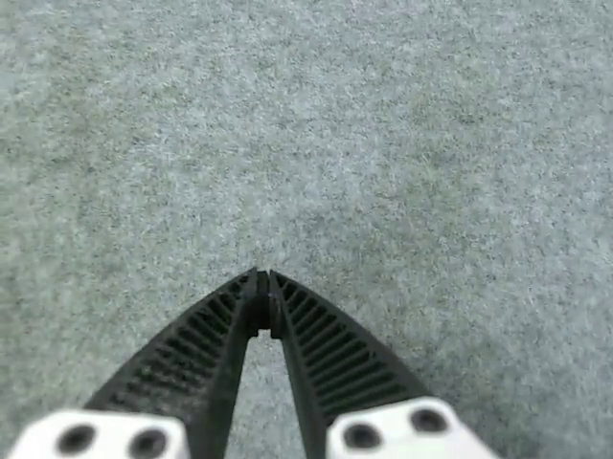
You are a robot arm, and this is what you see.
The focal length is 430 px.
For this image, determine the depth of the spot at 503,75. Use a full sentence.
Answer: The range from the camera to the spot at 503,75 is 21.2 centimeters.
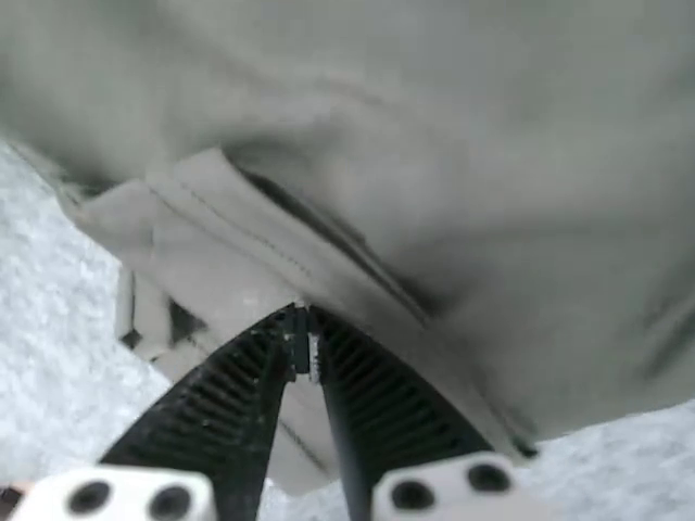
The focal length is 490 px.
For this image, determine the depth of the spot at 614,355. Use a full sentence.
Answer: The range from the camera to the spot at 614,355 is 13.7 centimeters.
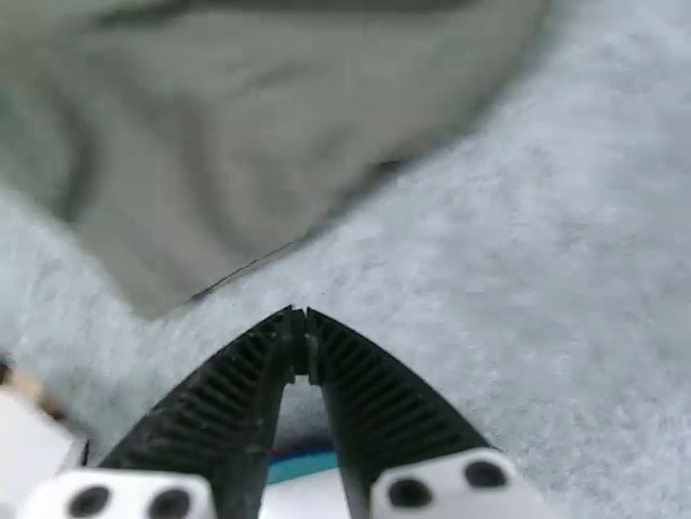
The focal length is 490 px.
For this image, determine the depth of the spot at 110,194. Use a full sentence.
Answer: The range from the camera to the spot at 110,194 is 20.9 centimeters.
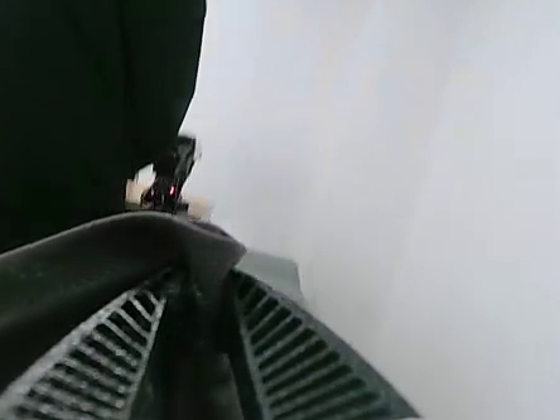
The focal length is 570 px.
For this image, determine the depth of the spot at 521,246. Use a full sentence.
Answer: The range from the camera to the spot at 521,246 is 84.2 centimeters.
